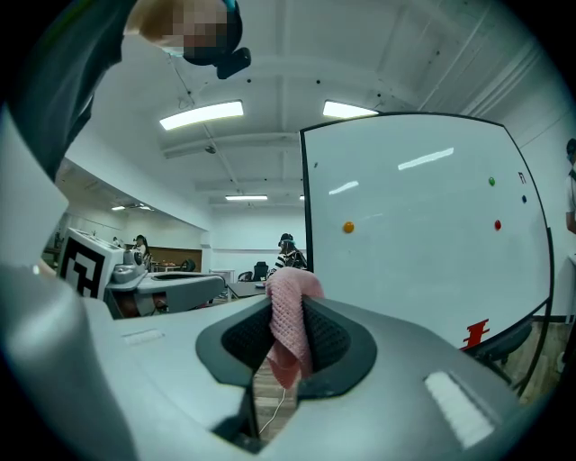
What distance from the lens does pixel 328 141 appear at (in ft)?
1.53

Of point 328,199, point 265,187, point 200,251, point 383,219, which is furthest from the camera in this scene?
point 200,251

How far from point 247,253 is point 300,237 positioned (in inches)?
77.35

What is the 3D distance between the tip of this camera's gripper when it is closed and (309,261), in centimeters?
31.5

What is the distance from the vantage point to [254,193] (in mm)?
4139

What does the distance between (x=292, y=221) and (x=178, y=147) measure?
3.96m

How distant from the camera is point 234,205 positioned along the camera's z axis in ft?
15.51

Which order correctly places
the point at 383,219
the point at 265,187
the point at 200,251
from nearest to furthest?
the point at 383,219 → the point at 265,187 → the point at 200,251

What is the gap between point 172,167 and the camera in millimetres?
2601

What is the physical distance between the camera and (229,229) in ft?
15.53

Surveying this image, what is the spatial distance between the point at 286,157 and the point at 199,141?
6.280ft

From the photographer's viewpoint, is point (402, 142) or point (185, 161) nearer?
point (402, 142)

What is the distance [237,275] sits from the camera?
14.959ft

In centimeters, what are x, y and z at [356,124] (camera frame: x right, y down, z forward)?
(26.5, -41.4, 43.2)

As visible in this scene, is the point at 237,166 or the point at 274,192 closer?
the point at 237,166

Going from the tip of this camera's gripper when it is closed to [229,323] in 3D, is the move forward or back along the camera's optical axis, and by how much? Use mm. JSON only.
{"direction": "back", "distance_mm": 47}

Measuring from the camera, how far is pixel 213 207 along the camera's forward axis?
4807 mm

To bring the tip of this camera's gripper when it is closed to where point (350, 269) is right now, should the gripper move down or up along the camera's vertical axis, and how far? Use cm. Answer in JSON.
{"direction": "down", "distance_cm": 6.4}

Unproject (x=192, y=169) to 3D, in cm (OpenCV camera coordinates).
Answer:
(-265.4, -159.8, 305.4)

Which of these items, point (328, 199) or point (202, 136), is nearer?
point (328, 199)

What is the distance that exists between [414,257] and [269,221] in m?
4.68

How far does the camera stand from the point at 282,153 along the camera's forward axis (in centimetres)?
284.6

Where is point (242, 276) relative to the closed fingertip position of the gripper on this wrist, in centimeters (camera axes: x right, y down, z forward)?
(-164.8, 162.1, 433.6)

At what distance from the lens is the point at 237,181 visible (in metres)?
3.54

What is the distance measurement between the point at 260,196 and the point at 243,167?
0.91 metres

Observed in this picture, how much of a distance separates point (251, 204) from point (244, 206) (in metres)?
0.35

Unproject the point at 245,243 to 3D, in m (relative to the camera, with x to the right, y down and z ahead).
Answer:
(-1.605, 0.531, 4.711)
